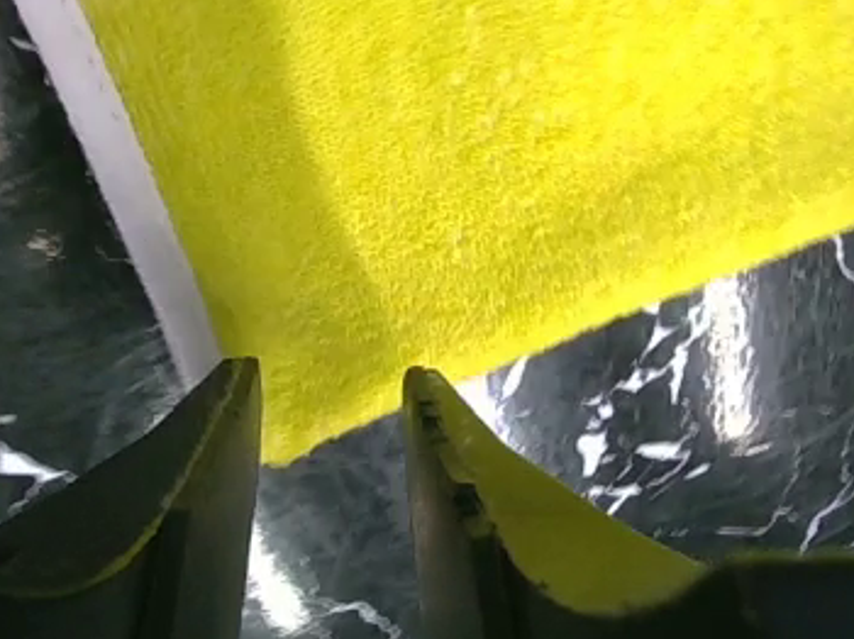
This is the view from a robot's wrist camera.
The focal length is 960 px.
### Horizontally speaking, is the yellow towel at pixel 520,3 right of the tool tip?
Yes

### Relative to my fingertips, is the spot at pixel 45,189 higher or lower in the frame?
Higher

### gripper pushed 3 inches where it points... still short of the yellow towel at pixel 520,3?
No

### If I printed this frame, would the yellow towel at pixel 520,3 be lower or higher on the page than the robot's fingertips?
Higher

